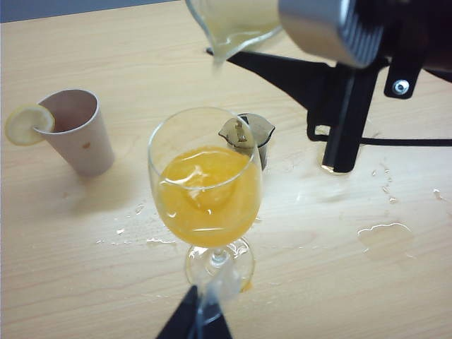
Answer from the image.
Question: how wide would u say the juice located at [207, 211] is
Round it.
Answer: 0.07 m

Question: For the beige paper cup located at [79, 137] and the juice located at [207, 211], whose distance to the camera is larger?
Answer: the beige paper cup

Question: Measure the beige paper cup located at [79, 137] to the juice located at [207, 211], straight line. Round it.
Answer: 0.23 m

